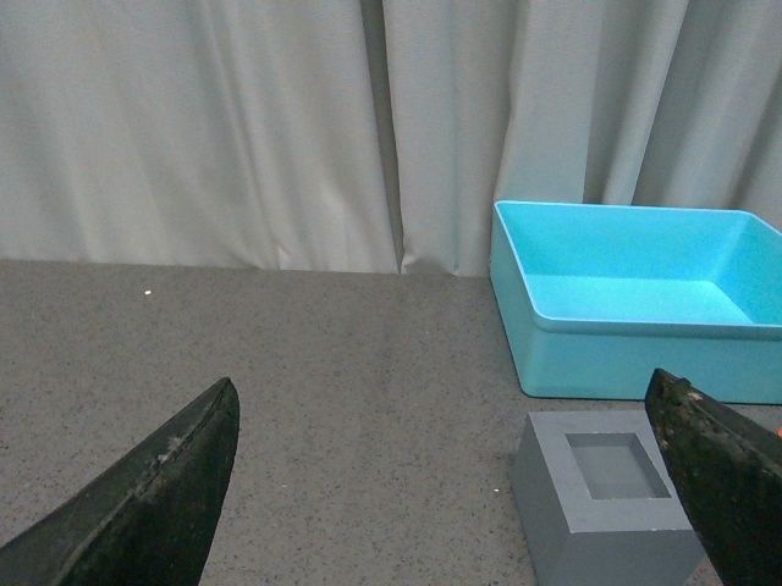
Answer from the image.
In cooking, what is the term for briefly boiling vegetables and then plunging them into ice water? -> Blanching
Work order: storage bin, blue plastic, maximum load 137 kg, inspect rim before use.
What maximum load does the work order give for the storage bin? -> 137 kg
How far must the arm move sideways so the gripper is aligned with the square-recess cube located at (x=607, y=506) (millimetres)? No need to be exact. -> 117mm right.
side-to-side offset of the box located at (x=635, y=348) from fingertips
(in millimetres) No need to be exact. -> 201mm right, approximately.
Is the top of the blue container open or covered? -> The top of the blue container is open.
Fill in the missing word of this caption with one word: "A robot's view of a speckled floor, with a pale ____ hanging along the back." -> Curtain
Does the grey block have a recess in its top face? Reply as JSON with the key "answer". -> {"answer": "yes"}
